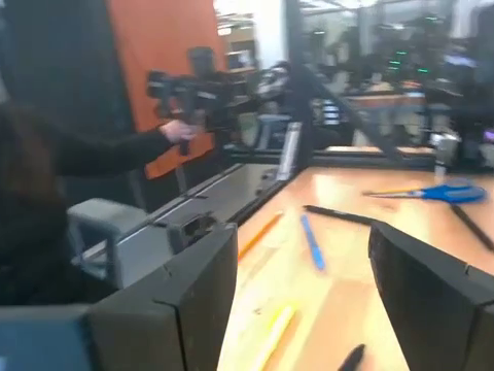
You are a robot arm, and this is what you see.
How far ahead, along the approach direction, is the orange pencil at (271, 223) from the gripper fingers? The orange pencil at (271, 223): 39.2 cm.
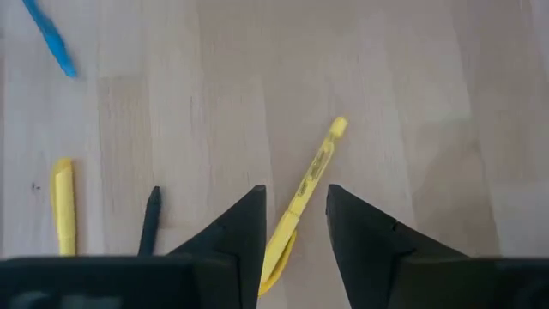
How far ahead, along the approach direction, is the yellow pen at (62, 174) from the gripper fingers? The yellow pen at (62, 174): 10.5 cm.
